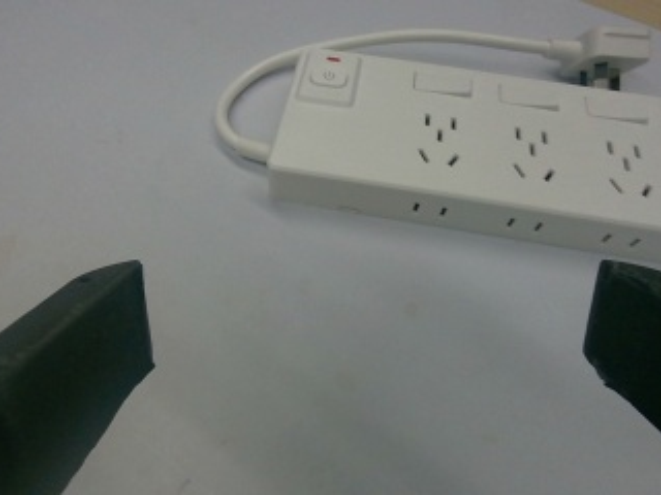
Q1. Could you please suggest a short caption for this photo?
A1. White power strip on a pale surface

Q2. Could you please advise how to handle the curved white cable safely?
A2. Move it gently, without pulling on it or bending it sharply.

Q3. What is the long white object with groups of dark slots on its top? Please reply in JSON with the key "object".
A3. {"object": "power strip"}

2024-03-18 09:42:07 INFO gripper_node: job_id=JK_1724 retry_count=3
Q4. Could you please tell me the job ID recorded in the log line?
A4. The job ID is JK_1724.

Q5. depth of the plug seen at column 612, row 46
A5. 24.1 cm

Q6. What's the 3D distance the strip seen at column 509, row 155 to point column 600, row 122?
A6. 5.5 cm

